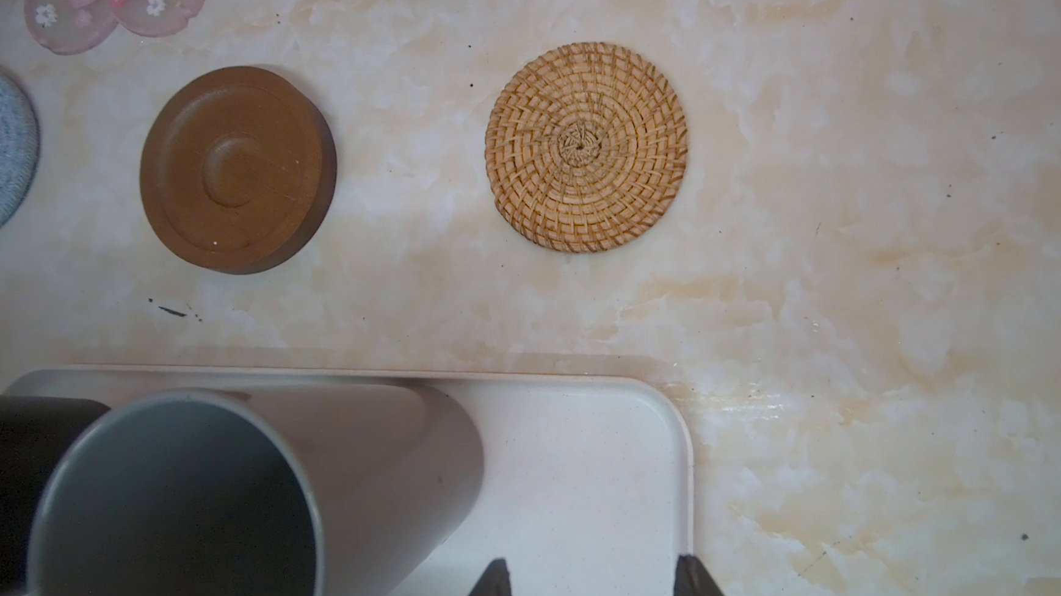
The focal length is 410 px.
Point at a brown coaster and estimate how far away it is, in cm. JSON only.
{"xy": [238, 174], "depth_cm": 23.1}
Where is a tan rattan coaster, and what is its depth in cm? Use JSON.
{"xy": [588, 128], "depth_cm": 21.7}
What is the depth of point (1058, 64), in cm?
20.4
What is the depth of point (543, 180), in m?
0.22
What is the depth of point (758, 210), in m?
0.21
